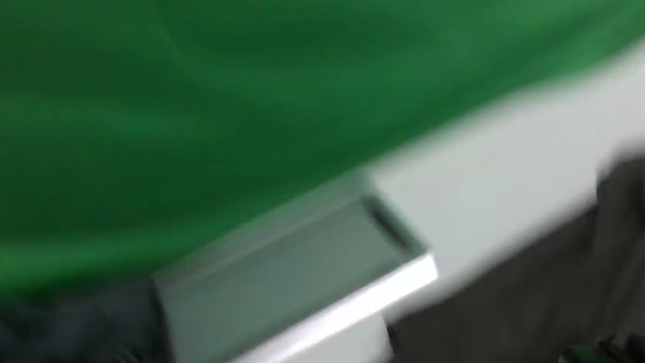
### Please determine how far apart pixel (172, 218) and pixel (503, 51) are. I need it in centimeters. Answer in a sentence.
Between pixel (172, 218) and pixel (503, 51), the distance is 32.4 centimeters.

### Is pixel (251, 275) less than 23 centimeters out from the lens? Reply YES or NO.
NO.

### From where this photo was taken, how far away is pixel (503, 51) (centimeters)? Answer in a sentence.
The distance from the camera to pixel (503, 51) comes out to 63.4 centimeters.

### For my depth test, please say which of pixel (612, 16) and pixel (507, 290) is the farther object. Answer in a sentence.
Of the two, pixel (612, 16) and pixel (507, 290), the farther is pixel (612, 16).

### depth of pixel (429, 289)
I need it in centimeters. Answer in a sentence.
The estimated depth of pixel (429, 289) from the camera is 52.5 centimeters.

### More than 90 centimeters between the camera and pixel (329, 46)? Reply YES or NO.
NO.

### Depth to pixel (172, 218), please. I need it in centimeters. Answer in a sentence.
Relative to the camera, pixel (172, 218) sits at a depth of 56.7 centimeters.

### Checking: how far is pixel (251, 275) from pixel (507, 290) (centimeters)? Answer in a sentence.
The estimated distance from pixel (507, 290) to pixel (251, 275) is 20.2 centimeters.

